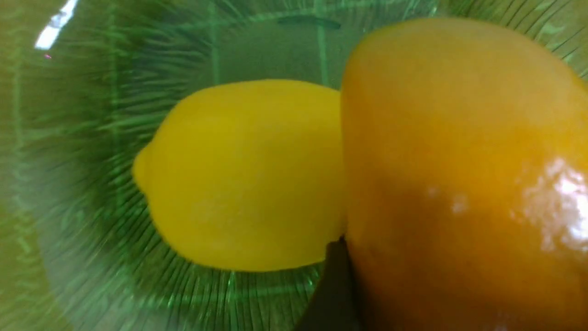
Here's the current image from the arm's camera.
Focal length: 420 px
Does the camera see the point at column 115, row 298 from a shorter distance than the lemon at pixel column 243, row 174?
no
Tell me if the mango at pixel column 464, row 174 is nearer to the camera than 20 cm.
yes
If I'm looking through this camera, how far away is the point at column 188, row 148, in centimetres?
I'd estimate 13.4 cm.
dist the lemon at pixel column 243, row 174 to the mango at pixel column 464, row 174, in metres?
That's roughly 0.070 m.
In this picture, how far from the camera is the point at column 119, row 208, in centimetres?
Close to 19.1 cm.
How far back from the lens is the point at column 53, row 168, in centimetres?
18.0 cm from the camera.
